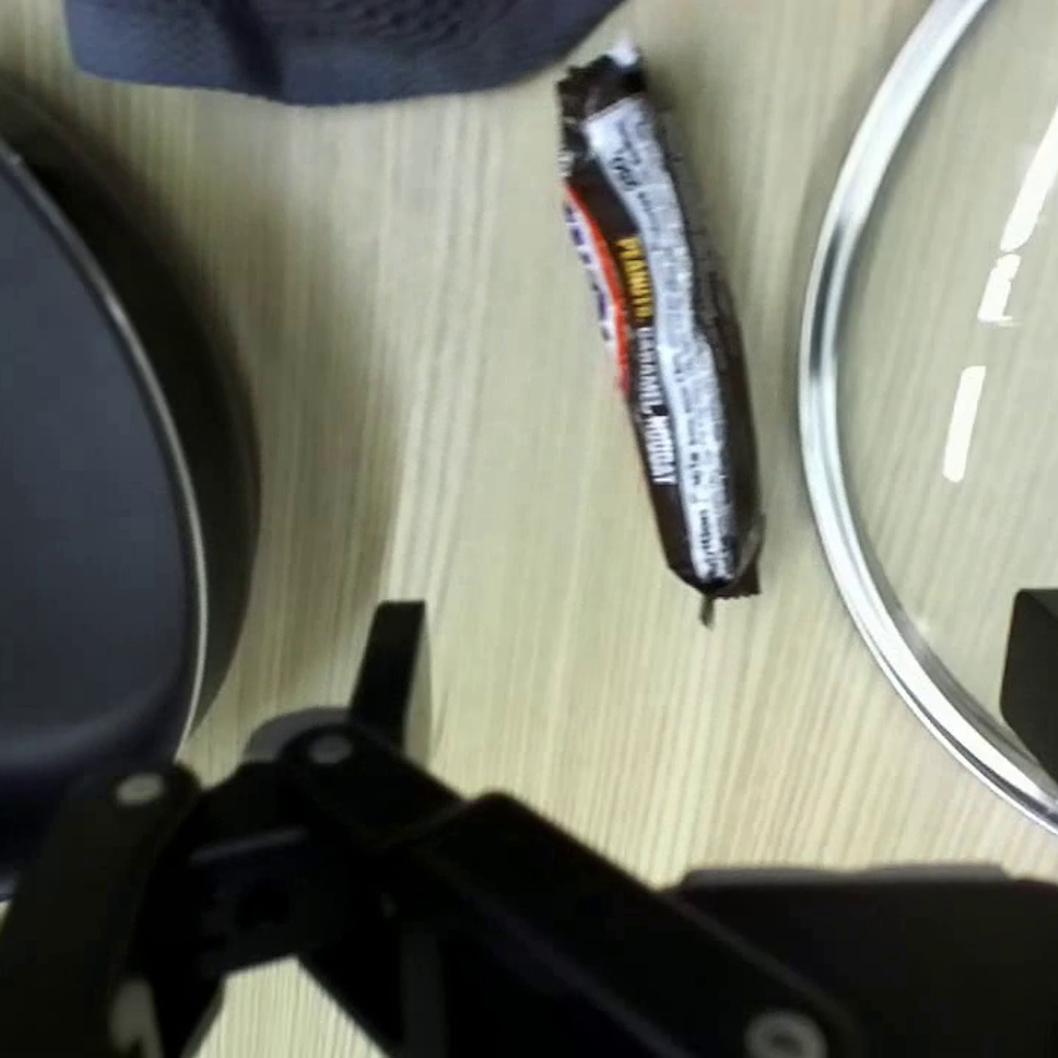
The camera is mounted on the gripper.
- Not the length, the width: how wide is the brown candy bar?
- 32 mm
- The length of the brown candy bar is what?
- 135 mm
